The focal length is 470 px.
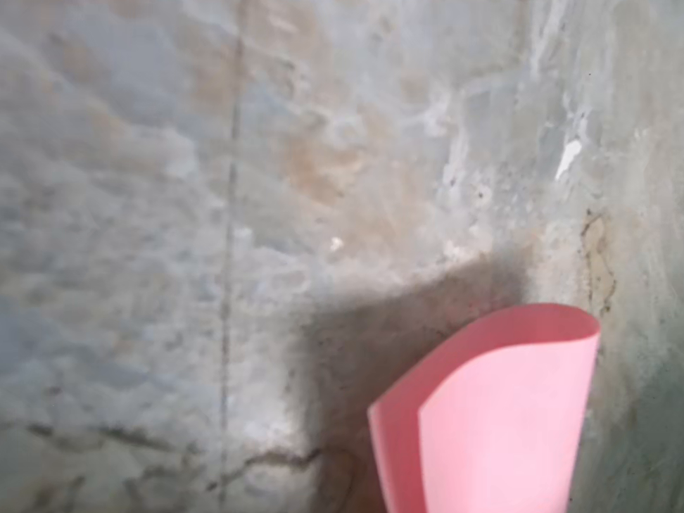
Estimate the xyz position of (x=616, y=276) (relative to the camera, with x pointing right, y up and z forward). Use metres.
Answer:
(0.076, -0.004, 0.118)

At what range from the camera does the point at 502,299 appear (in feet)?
0.314

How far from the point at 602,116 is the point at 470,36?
0.150ft

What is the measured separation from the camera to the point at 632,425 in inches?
5.11

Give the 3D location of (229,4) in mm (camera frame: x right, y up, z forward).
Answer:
(-12, 28, 67)

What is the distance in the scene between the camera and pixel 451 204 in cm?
8.7

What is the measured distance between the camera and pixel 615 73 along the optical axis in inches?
4.34

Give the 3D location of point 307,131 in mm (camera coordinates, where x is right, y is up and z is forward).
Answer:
(-4, 16, 73)

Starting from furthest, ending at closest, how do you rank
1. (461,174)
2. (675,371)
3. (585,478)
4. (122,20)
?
(675,371), (585,478), (461,174), (122,20)

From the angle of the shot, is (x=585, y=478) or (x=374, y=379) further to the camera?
(x=585, y=478)

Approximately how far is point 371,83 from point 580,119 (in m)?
0.057

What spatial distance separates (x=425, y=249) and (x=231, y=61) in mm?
39

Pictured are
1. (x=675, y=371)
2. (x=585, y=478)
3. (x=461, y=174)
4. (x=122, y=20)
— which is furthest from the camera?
(x=675, y=371)

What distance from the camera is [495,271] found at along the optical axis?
9.4cm

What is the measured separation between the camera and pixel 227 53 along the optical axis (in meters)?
0.068

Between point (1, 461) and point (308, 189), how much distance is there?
0.149ft

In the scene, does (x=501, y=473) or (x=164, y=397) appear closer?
(x=164, y=397)

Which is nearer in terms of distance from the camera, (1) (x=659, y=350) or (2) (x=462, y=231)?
(2) (x=462, y=231)

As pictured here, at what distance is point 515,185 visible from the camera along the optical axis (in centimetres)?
9.5

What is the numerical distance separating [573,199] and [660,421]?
95 mm

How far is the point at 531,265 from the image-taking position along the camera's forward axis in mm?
99

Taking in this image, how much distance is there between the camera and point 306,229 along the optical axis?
0.241ft
